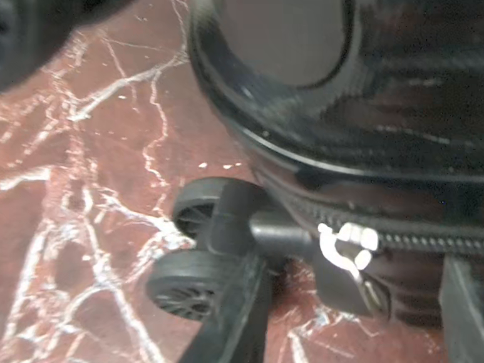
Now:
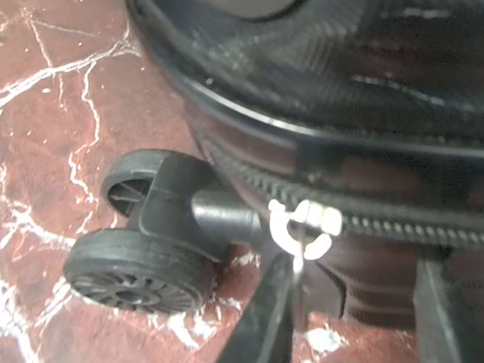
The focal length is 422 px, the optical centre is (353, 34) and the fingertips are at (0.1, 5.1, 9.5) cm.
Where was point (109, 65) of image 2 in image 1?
[171, 73]
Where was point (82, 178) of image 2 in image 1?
[155, 167]
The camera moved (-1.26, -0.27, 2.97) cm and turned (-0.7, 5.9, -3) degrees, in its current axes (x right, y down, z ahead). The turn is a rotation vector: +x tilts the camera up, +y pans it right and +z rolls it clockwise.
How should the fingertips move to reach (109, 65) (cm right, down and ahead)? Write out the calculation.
In image 1: (171, 73)
Lens distortion: small
Corrected for the turn = (171, 73) rotated by (0.7, -5.9, 3) degrees = (115, 58)
Disparity in y = 58 - 65 = -7 px, too small to triangulate
Depth ≈ 26.5 cm
Right of the camera = (x - centre x) × depth / focal length = (109 - 353) × 26.5 / 422 = -15.3 cm
Down from the camera = (y - centre y) × depth / focal length = (65 - 34) × 26.5 / 422 = 1.9 cm
From the fingertips = (right, down, depth) - fingertips = (-15.3, 1.9, 26.5) - (0.1, 5.1, 9.5) = (-15.4, -3.2, 17.0) cm
Between the fingers? no
